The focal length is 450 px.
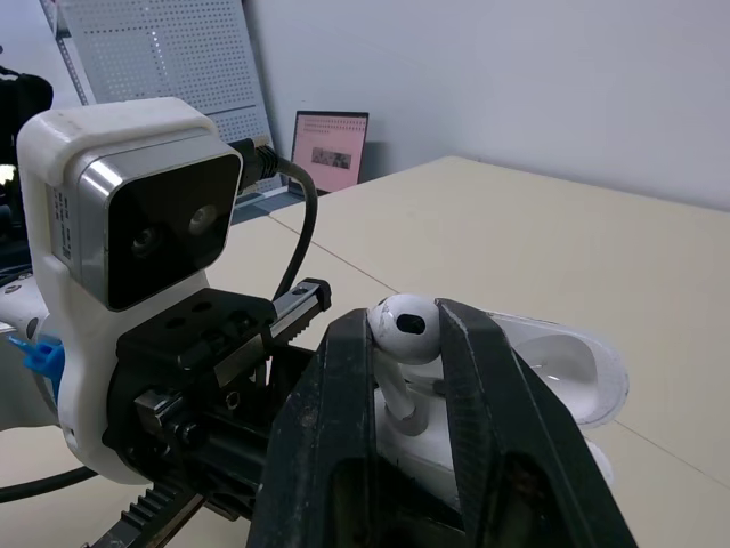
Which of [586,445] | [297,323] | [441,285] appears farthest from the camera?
[441,285]

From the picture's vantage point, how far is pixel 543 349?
9.8 cm

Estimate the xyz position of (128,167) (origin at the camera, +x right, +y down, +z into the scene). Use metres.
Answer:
(-0.051, -0.023, 0.095)

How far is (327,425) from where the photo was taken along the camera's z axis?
0.063 metres

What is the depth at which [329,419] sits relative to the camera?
2.50 inches

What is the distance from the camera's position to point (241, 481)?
10.4 centimetres

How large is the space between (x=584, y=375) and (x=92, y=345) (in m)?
0.125

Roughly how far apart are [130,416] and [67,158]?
2.79 inches

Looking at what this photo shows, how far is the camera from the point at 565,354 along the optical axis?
0.096 meters

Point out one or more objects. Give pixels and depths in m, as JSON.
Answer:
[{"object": "white earbud", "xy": [403, 322], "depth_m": 0.093}]

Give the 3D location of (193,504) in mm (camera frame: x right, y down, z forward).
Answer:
(-48, 62, 121)

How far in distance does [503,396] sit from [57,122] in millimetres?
104

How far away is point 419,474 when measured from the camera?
0.297 ft

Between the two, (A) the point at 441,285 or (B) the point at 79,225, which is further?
(A) the point at 441,285

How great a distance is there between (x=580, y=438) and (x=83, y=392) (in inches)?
4.90

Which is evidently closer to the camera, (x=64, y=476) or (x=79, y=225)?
(x=79, y=225)

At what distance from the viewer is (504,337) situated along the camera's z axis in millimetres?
77

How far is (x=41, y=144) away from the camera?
3.66 inches
